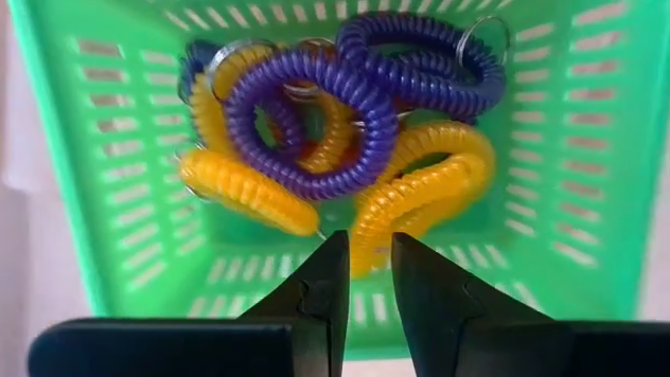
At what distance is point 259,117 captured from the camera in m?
0.116

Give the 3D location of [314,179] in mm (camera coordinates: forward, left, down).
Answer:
(109, 7, -3)

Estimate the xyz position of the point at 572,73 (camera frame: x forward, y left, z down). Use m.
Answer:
(0.103, -0.072, -0.035)

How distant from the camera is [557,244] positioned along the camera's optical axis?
0.366ft

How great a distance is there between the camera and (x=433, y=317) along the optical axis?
0.230 ft

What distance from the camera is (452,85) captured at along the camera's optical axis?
10.8 cm

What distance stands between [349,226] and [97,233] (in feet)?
0.284

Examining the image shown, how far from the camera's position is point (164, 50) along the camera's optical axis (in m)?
0.120

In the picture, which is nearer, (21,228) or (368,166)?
(368,166)

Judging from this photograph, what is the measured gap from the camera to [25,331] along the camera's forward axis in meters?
0.165

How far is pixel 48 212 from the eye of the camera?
150 millimetres

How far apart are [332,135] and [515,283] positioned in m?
0.081

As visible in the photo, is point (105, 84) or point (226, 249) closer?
point (105, 84)

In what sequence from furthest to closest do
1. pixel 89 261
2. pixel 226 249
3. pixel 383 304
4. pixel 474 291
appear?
pixel 226 249, pixel 383 304, pixel 89 261, pixel 474 291

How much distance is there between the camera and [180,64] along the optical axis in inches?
4.91

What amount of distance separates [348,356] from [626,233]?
0.082m

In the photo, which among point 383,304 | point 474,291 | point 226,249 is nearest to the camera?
point 474,291

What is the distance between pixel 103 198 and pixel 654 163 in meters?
0.145

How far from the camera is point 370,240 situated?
4.38 inches

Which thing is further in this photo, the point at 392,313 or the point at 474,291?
the point at 392,313

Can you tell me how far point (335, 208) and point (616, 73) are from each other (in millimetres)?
98

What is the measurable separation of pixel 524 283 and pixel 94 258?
0.439 ft

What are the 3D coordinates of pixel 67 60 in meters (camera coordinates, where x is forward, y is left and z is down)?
(0.087, 0.068, -0.033)
